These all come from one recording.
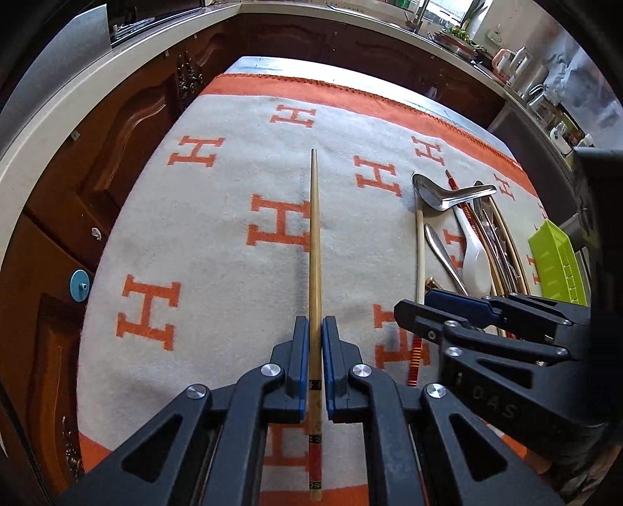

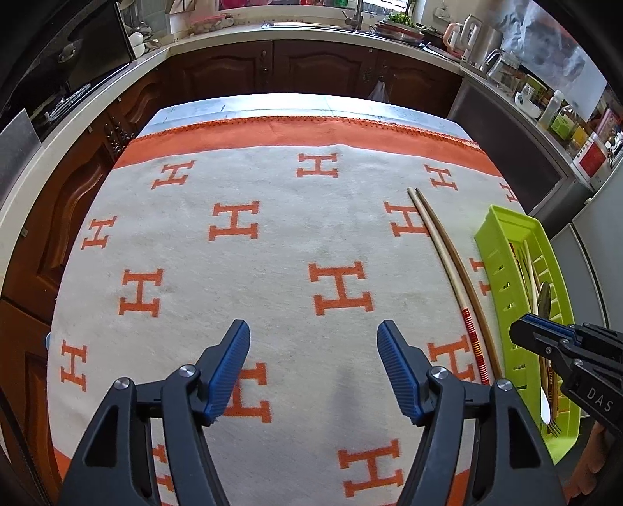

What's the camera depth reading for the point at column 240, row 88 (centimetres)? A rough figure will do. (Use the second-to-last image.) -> 25 centimetres.
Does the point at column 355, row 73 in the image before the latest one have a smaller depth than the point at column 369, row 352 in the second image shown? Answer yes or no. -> No.
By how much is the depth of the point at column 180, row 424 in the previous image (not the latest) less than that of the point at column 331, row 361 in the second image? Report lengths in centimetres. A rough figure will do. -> 11 centimetres.
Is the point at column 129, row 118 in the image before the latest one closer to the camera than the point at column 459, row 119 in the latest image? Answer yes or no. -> Yes.
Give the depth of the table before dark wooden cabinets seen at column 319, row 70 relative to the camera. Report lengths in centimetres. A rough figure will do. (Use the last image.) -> 62 centimetres.
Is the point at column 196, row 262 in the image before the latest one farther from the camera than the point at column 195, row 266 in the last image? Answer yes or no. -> No.
